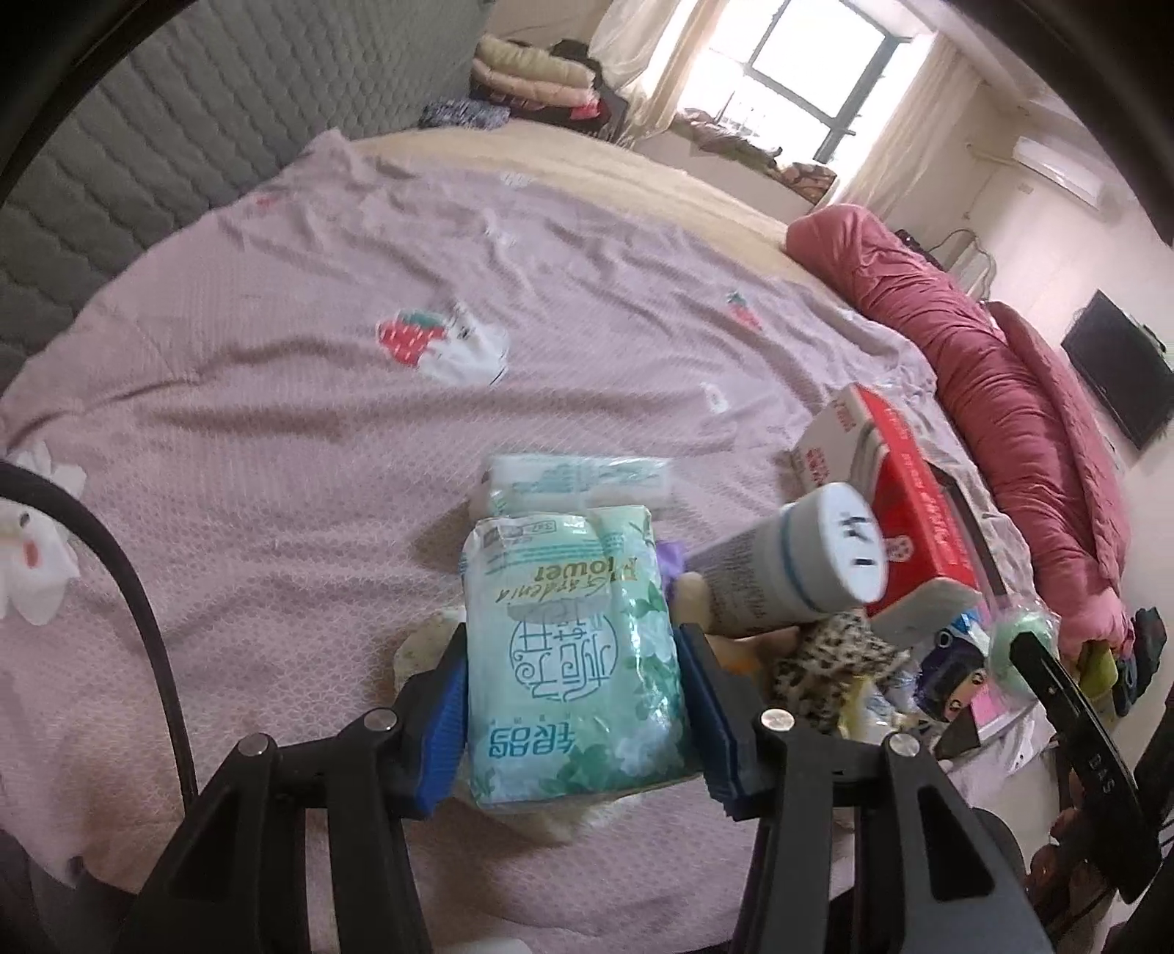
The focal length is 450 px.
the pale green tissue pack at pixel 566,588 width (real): 4.6 cm.
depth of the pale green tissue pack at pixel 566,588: 10.4 cm.
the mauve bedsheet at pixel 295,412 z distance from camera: 18.5 cm.
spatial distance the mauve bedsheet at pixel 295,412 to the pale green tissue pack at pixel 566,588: 17.3 cm.
